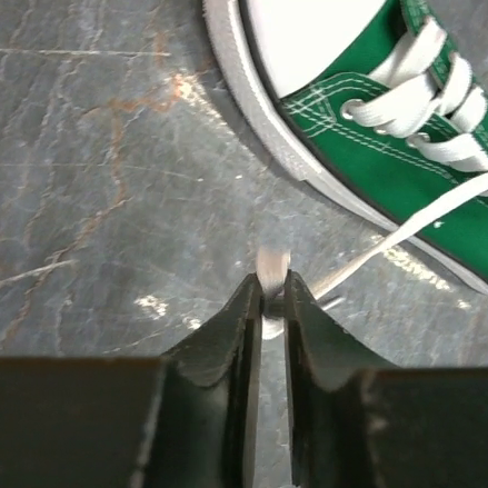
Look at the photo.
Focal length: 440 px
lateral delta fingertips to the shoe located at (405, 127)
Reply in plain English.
The lateral shift required before the jaws line up with the shoe located at (405, 127) is 0.05 m to the right.
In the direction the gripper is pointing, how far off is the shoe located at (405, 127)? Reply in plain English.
The approach depth from the fingertips to the shoe located at (405, 127) is about 0.06 m.
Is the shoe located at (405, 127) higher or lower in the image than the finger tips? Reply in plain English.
The shoe located at (405, 127) is higher in the image.
